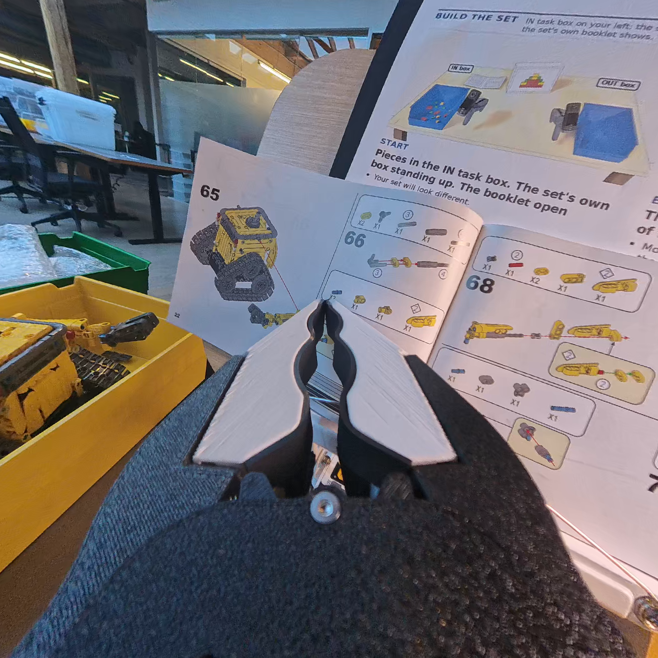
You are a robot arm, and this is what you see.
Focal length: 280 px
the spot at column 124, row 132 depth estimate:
462.9 centimeters
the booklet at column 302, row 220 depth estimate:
16.2 centimeters
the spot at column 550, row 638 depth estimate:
3.8 centimeters
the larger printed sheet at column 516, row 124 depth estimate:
14.2 centimeters
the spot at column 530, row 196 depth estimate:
13.8 centimeters
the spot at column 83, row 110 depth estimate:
284.2 centimeters
